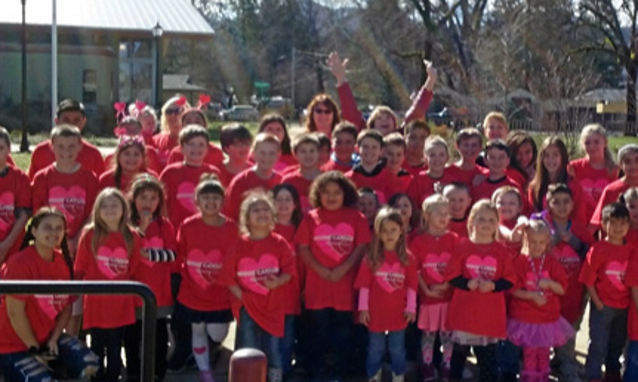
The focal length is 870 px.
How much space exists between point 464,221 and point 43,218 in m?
2.70

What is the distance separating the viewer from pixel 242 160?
6315 mm

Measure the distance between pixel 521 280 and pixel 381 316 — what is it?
92 cm

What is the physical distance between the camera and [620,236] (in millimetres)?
5393

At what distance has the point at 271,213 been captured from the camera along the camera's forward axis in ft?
17.5

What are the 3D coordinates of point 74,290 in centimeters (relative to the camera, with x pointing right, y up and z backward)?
(-90, -37, -323)

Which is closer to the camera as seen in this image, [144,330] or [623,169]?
[144,330]

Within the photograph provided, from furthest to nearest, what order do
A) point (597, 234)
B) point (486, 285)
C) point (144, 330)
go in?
point (597, 234)
point (486, 285)
point (144, 330)

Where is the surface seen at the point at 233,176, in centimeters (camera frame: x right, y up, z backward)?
(-62, 10, -633)

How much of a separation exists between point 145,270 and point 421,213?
1866mm

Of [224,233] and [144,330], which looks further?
[224,233]

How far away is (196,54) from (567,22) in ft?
132

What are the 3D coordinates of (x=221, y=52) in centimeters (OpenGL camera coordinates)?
(-875, 1241, -7795)

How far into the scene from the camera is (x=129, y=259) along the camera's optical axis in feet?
17.6

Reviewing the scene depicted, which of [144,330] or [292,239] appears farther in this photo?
[292,239]

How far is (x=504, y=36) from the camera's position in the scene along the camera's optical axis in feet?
88.9

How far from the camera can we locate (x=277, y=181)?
5.99 m

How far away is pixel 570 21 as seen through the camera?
40184mm

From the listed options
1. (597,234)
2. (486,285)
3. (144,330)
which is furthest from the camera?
(597,234)

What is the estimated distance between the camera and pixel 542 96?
2027 cm

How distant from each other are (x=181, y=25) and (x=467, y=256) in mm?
32562

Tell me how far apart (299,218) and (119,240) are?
3.92ft

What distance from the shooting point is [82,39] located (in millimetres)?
37638
